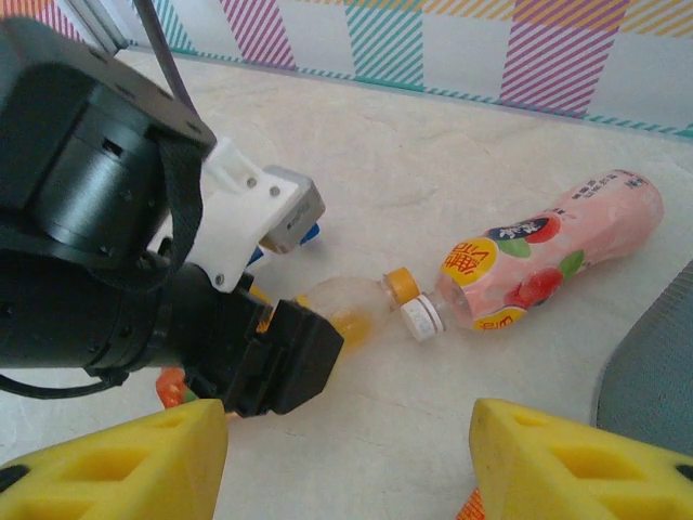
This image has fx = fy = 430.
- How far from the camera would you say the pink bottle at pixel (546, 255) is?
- Estimated at 29.4 centimeters.
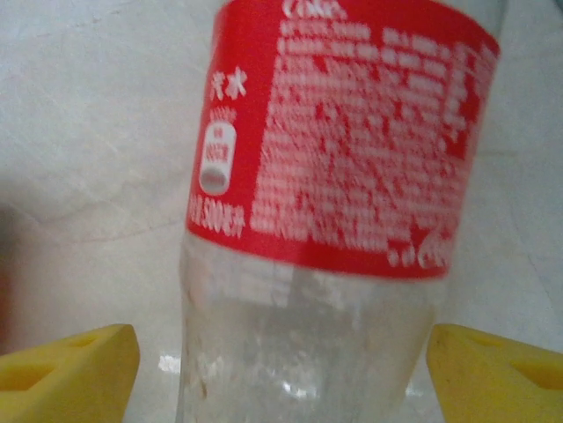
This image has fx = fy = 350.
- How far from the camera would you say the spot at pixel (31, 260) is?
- Estimated at 13.5 centimeters.
